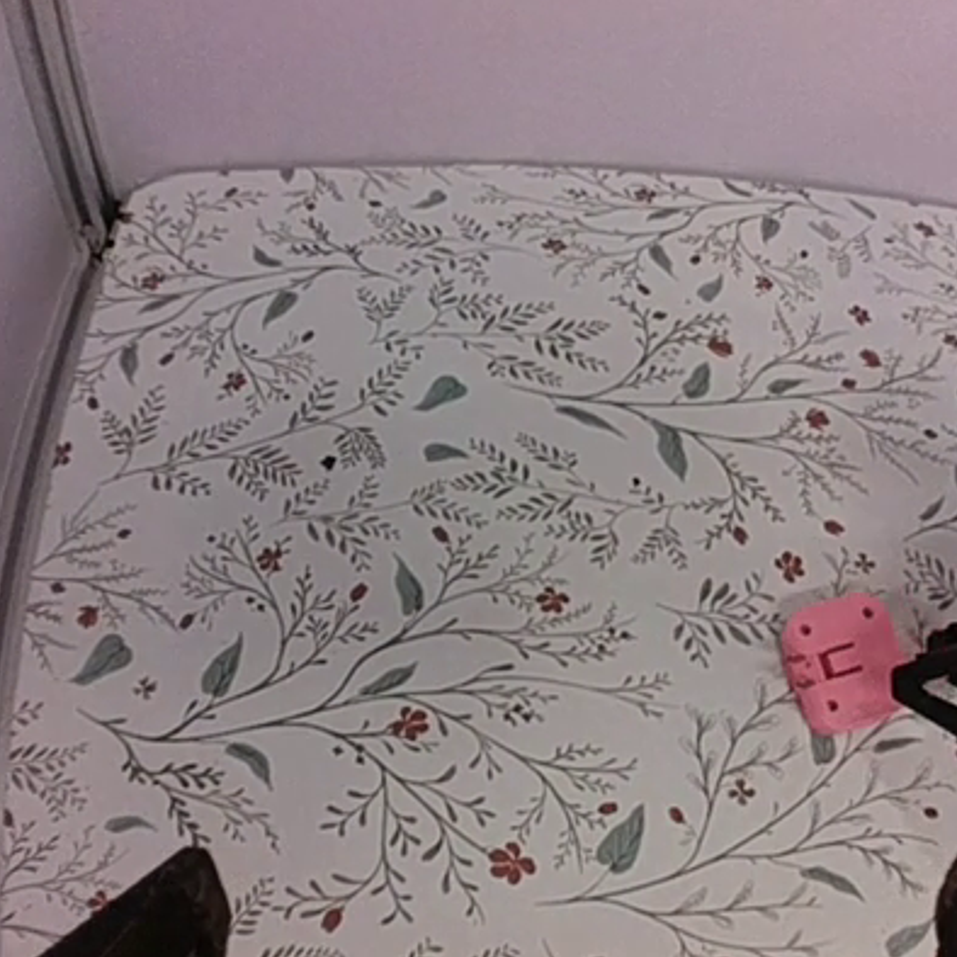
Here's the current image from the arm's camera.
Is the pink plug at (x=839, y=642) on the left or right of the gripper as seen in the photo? right
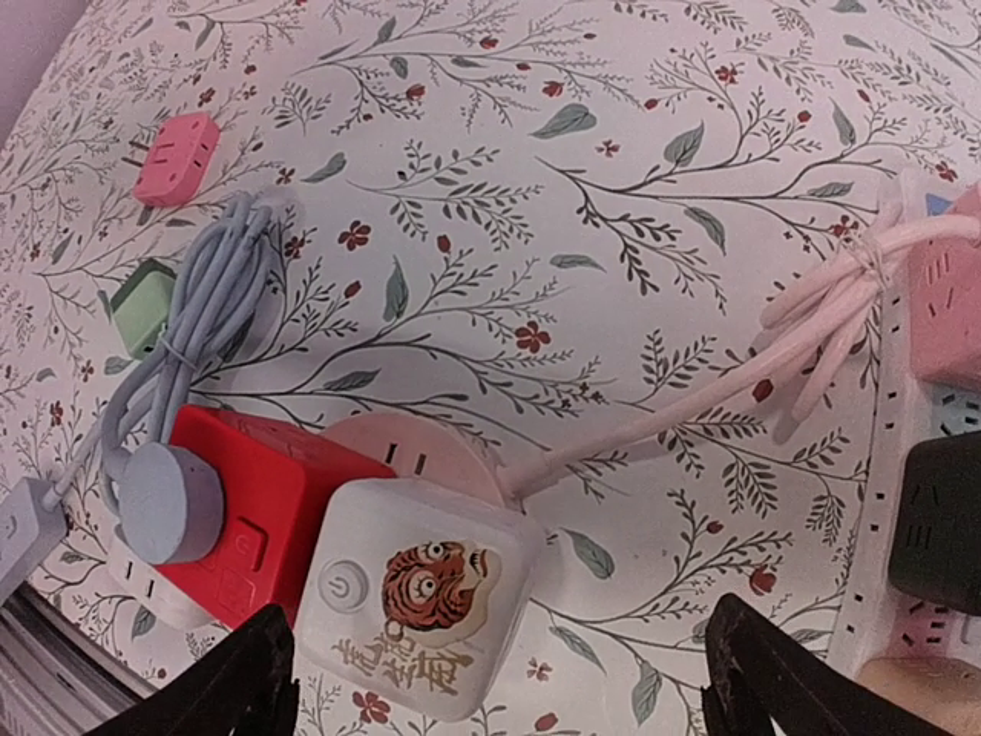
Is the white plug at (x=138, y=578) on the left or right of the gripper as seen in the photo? left
